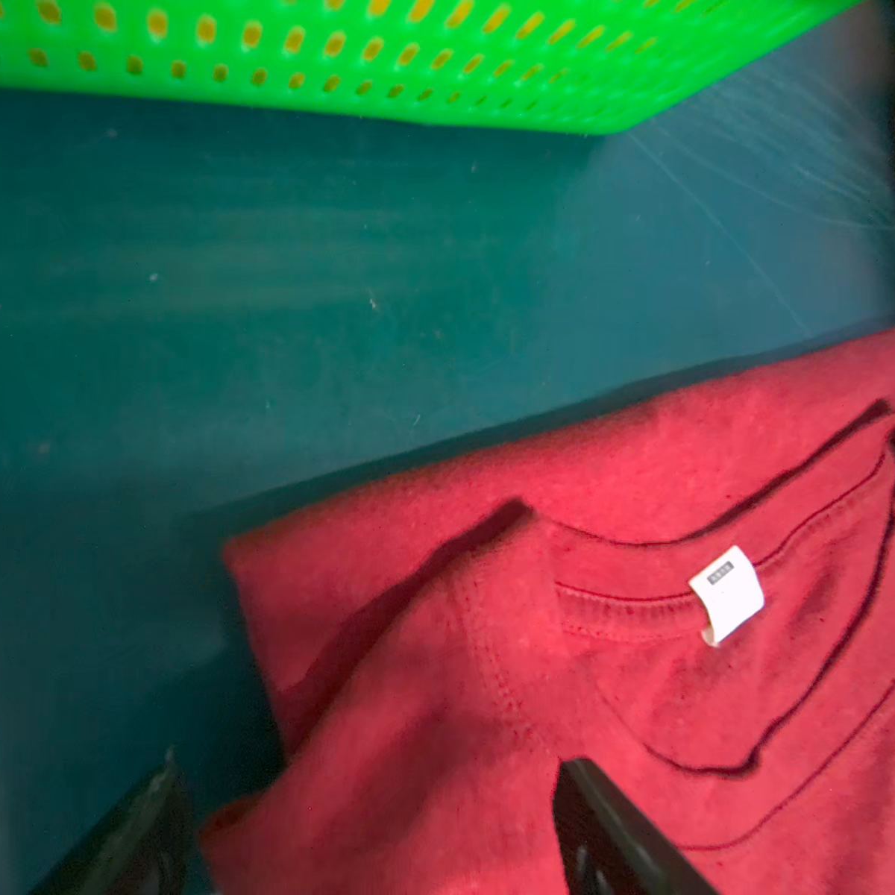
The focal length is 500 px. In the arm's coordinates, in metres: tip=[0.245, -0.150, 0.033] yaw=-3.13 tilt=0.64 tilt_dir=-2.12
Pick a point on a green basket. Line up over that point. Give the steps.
Green basket: pixel (580, 66)
Spot straight below the gripper: (369, 735)
Error right in the image ≈ 0.046 m
Error up in the image ≈ 0.132 m
Image right, in the arm's axes = (cos(yaw), sin(yaw)) = (cos(-3.13), sin(-3.13)) = (-1.000, -0.012)
Image up, in the arm's axes = (-sin(yaw), cos(yaw)) = (0.012, -1.000)
Move = error right * image right + error up * image up = 0.046 * (-1.000, -0.012) + 0.132 * (0.012, -1.000) = (-0.044, -0.133) m
New position = tip + move = (0.245, -0.150) + (-0.044, -0.133) = (0.201, -0.283) m
Distance to move = sqrt((-0.044)^2 + (-0.133)^2) = 0.140 m
Already lined up (within 0.02 m)? 0.140 >= 0.02, so no
